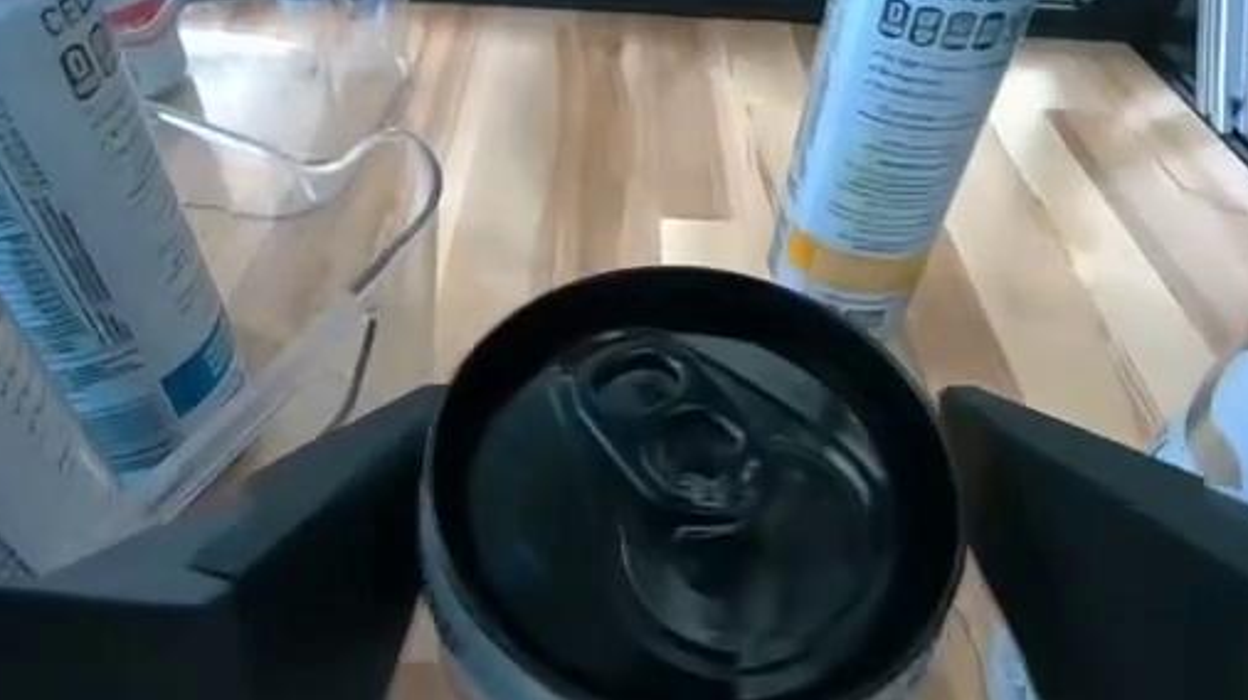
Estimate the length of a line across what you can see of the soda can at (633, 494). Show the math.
Actual size ≈ 5.3 cm
Edges: (422, 494), (955, 494)
Size in pixels = 955 − 422 = 533 px
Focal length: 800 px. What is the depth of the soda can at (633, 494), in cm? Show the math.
Distance from the camera = focal length × actual size ÷ size in pixels = 800 × 5.3 ÷ 533 = 8.0 cm
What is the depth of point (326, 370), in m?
0.28
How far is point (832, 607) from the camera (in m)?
0.07
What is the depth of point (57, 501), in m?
0.13
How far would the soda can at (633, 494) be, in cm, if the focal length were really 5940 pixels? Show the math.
Distance from the camera = focal length × actual size ÷ size in pixels = 5940 × 5.3 ÷ 533 = 59.1 cm
